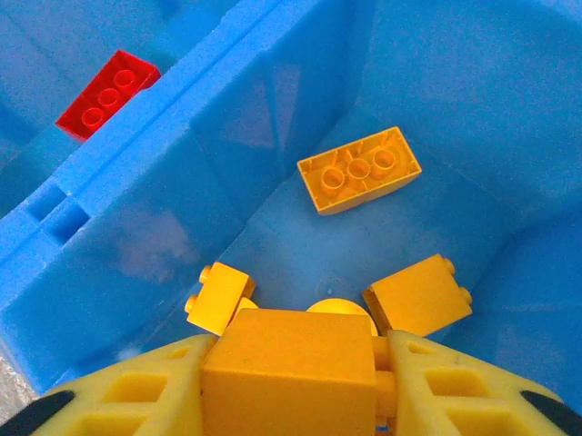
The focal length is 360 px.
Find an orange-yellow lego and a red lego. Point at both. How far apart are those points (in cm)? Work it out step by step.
Orange-yellow lego: at (362, 170), depth ~ 20.4 cm
Red lego: at (125, 74), depth ~ 22.4 cm
Difference across the image ~ 15.9 cm
Depth difference = 22.4 - 20.4 = 2.0 cm
Straight-line distance = sqrt(difference across the image**2 + depth difference**2) = sqrt(15.9**2 + 2.0**2) = 16.0 cm
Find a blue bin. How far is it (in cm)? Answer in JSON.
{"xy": [186, 182], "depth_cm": 13.1}
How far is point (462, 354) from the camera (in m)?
0.08
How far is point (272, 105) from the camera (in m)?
0.15
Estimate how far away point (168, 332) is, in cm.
19.6
